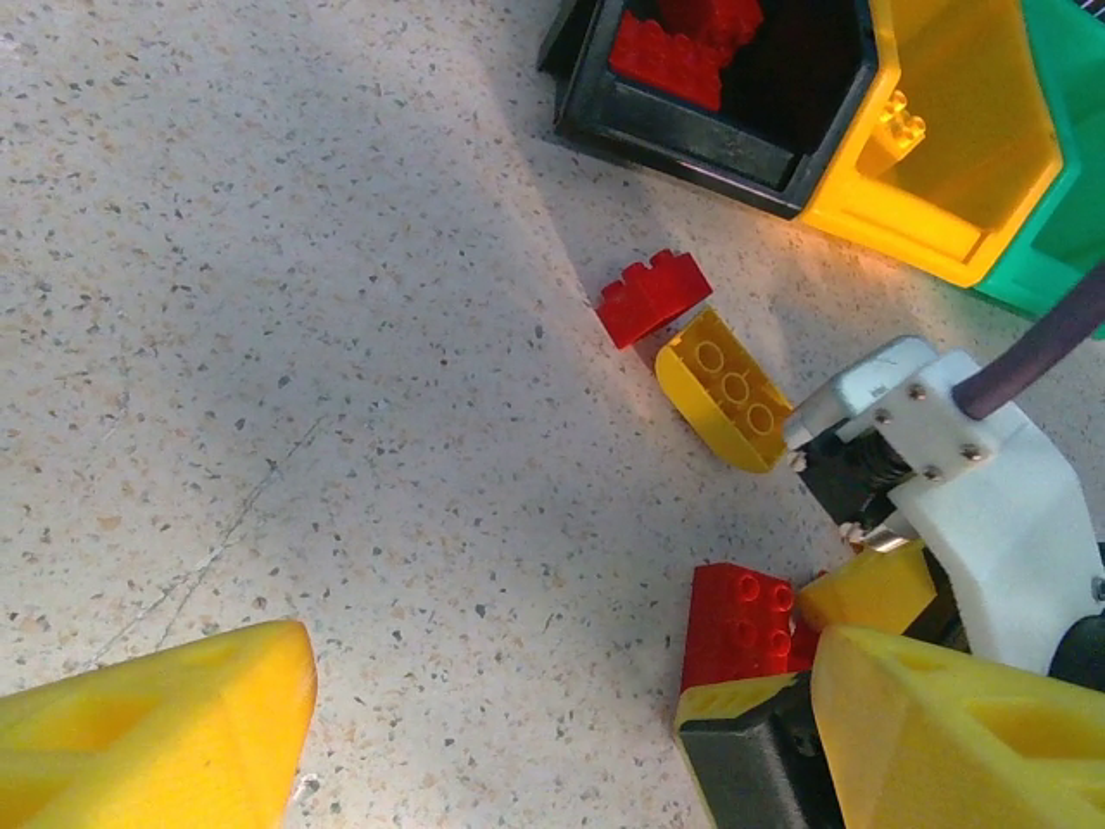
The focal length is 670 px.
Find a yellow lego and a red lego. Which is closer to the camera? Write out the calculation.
Yellow lego: pixel (726, 389), depth ≈ 27.3 cm
Red lego: pixel (743, 626), depth ≈ 23.7 cm
Comparison: 23.7 < 27.3
Answer: red lego
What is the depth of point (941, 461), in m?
0.141
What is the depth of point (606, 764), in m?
0.222
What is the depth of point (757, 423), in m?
0.272
